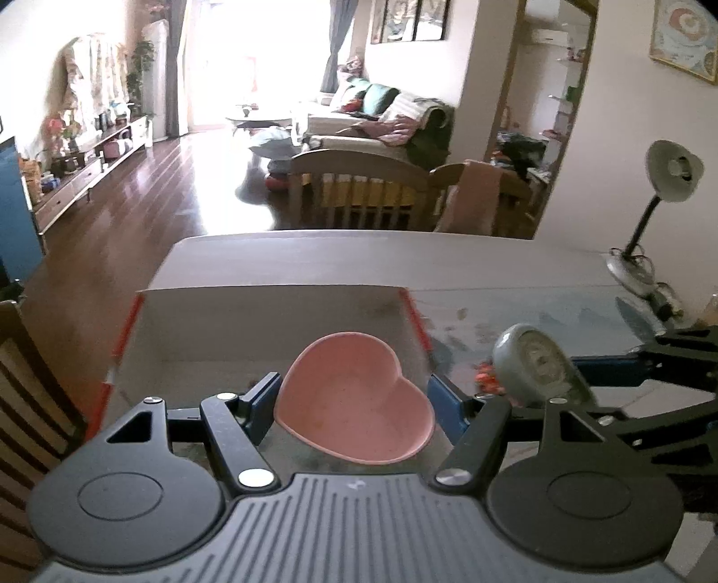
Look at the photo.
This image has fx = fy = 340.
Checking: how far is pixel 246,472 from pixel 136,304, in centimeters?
29.7 centimeters

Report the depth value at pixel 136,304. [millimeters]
284 millimeters

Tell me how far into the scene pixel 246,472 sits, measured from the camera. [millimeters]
61 millimeters

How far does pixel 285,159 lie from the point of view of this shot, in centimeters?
238.2 centimeters

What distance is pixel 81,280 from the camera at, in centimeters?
152.7 centimeters

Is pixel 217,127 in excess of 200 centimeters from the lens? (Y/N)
Y

